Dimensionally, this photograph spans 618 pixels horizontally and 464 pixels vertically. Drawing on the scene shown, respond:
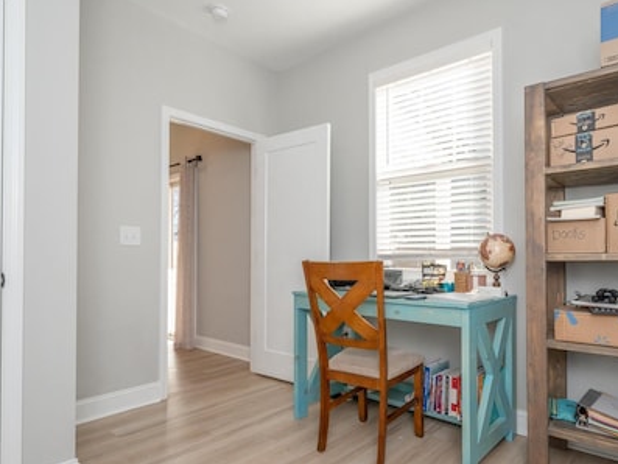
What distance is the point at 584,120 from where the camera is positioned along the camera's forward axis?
163 centimetres

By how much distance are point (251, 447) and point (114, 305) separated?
1358mm

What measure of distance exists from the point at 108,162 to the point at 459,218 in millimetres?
2300

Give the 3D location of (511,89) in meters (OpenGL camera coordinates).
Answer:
(1.18, 0.82, -2.24)

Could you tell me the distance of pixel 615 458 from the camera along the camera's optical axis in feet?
5.65

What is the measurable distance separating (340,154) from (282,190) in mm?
543

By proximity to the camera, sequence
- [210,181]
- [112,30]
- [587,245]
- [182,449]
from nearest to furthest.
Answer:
[587,245] → [182,449] → [112,30] → [210,181]

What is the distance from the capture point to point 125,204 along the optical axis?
286cm

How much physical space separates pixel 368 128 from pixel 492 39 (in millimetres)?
997

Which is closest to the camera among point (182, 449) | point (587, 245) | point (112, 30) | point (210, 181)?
point (587, 245)

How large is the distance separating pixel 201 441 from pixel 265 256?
154 centimetres

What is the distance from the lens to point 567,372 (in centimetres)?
192

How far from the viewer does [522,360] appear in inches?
82.6

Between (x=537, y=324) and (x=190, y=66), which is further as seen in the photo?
(x=190, y=66)

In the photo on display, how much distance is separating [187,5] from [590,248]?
2897 mm

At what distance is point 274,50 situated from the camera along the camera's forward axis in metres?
3.43

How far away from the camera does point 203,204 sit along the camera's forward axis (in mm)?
4537

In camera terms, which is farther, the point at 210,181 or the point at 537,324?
the point at 210,181

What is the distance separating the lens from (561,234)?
1.68 m

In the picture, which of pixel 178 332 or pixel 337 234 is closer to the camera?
pixel 337 234

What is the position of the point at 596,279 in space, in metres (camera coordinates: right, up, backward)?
(1.45, -0.24, -1.86)

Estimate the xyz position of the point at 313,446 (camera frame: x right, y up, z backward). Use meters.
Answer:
(0.04, -1.11, -2.04)

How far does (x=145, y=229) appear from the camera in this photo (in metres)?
2.94
